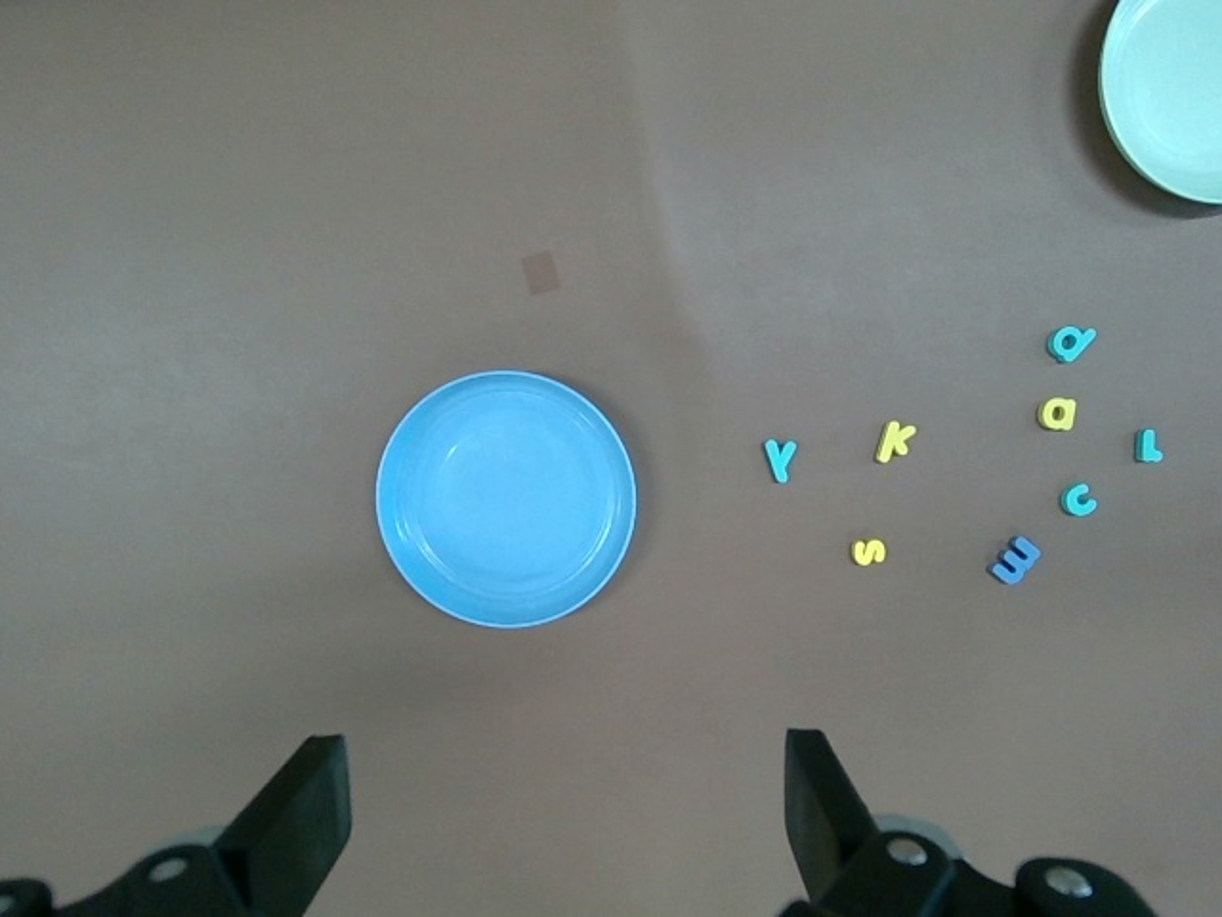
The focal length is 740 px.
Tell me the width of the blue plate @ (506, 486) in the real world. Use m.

0.196

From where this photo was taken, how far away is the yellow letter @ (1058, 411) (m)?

0.579

